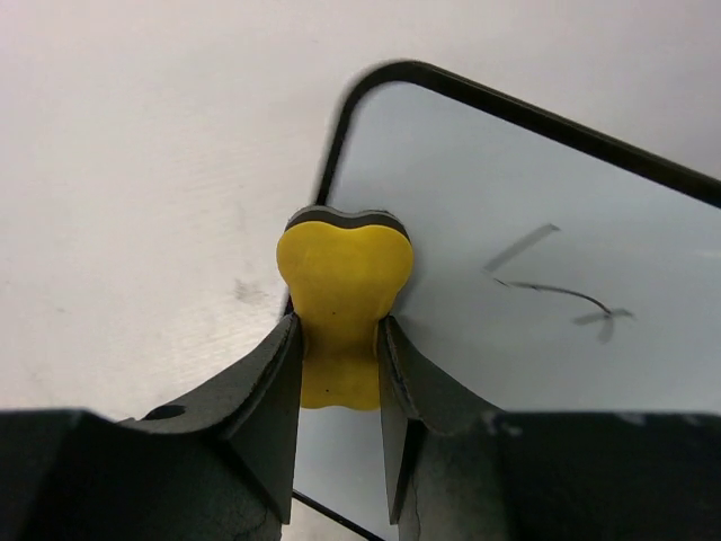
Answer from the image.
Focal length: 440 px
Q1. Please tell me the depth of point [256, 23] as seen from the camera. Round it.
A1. around 29 centimetres

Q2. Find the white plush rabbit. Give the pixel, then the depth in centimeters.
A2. not in this picture

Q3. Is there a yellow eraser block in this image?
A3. yes

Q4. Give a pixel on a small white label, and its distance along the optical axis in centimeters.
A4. not in this picture

